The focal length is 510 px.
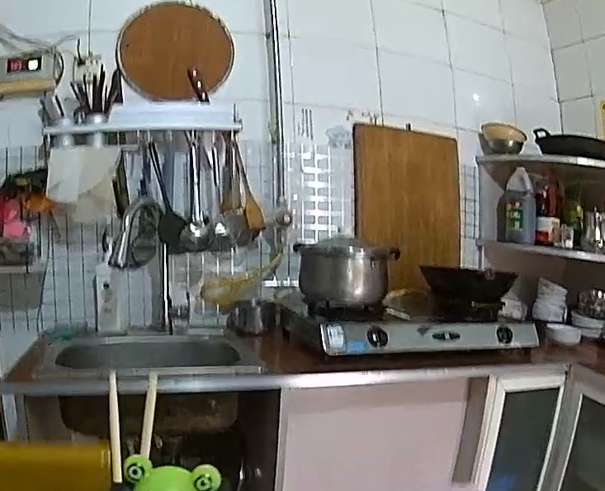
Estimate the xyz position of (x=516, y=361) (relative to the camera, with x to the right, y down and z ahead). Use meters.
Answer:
(0.605, 0.279, 1.301)

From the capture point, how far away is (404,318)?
131.2cm

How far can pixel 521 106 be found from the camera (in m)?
1.982

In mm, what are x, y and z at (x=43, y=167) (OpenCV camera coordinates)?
(-737, -261, 1353)

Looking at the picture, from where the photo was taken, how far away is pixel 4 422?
1373 mm

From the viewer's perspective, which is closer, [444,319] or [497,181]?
[444,319]

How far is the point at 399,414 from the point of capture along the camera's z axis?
1.217 metres

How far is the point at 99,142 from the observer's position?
1.378 meters

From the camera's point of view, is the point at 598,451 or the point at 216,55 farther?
the point at 216,55

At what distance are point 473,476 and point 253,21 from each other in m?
1.541

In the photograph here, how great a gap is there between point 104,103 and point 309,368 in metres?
0.976

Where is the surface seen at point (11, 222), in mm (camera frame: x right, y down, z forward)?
(-847, -101, 1338)

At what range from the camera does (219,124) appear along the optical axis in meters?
1.518

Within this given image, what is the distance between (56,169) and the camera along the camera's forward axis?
4.179 ft

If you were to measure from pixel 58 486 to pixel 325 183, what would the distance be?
1468 millimetres

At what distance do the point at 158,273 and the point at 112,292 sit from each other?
14.6 centimetres

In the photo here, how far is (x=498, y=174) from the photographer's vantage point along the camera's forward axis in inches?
73.82

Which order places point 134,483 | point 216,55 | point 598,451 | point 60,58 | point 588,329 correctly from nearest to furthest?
point 134,483
point 598,451
point 60,58
point 216,55
point 588,329

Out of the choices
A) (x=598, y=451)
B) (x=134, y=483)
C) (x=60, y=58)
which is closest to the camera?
(x=134, y=483)

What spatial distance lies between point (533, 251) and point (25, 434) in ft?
5.523

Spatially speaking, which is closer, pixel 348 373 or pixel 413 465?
pixel 348 373

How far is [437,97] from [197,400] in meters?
1.411

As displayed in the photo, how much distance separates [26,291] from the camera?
1.388 meters
